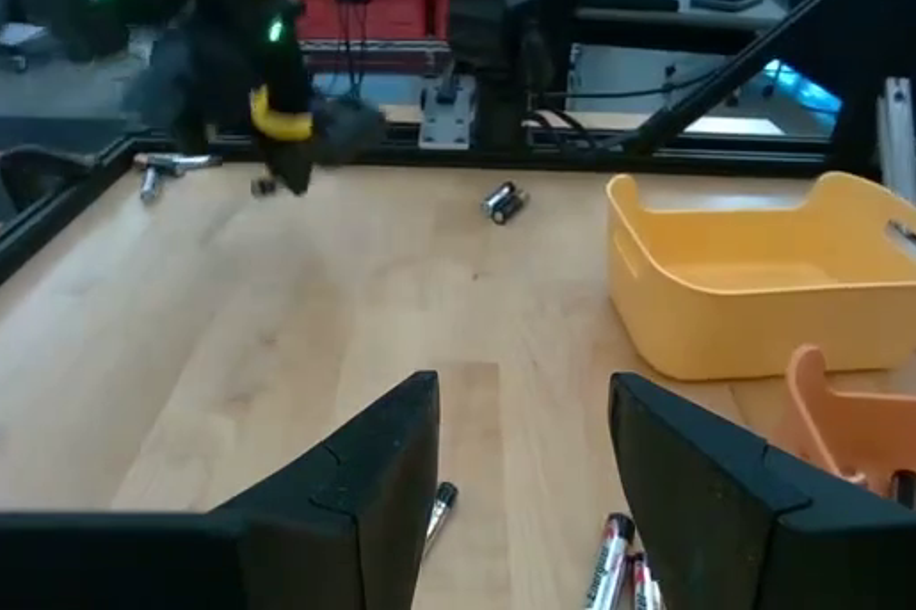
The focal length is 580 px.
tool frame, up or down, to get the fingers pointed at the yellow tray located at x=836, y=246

Shift down.

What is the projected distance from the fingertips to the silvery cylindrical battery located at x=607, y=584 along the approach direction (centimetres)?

9.0 centimetres in the pointing direction.

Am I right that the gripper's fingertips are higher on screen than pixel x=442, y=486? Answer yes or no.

Yes.

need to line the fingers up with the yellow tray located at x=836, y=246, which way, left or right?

Right.

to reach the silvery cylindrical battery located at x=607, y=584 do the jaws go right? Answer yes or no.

Yes

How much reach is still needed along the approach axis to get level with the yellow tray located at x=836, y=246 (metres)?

0.320 metres along the approach axis.

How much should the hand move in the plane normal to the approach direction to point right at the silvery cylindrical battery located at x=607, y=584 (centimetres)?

Go 4.2 centimetres right and 14.2 centimetres down.

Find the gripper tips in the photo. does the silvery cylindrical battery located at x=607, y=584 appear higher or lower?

In the photo, the silvery cylindrical battery located at x=607, y=584 appears lower than the gripper tips.

